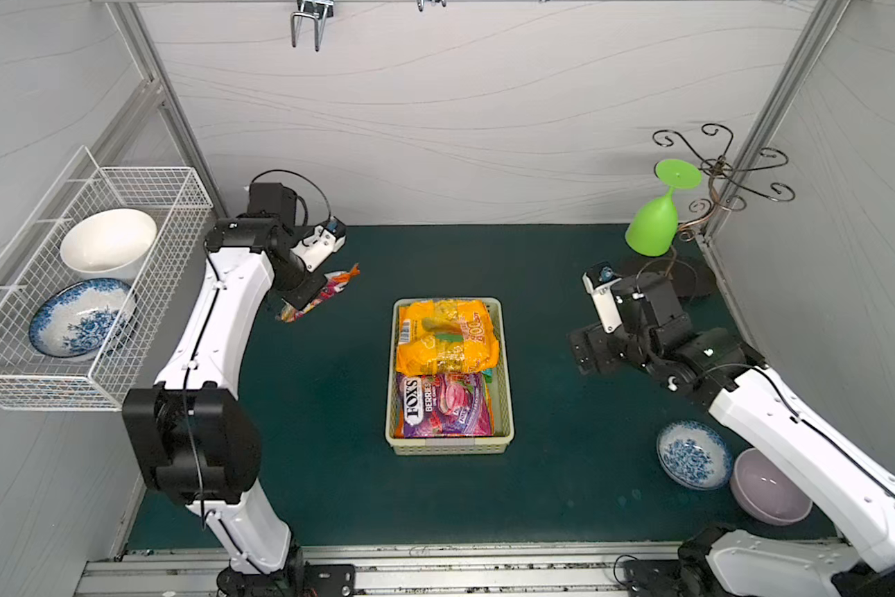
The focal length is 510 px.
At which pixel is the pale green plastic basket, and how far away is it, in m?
(495, 444), 0.854 m
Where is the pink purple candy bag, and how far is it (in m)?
(429, 404), 0.868 m
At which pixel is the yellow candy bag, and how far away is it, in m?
(458, 337), 0.915 m
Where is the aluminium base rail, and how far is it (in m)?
(478, 587), 0.768 m
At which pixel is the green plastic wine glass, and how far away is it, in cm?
(651, 231), 93.6 cm
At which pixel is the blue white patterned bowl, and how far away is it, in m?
(692, 454), 0.879 m
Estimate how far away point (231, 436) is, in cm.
46.1
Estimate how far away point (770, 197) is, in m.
0.84
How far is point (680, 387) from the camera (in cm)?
53.8
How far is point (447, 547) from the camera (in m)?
0.82
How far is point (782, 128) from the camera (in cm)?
103.9
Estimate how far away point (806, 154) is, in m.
0.94
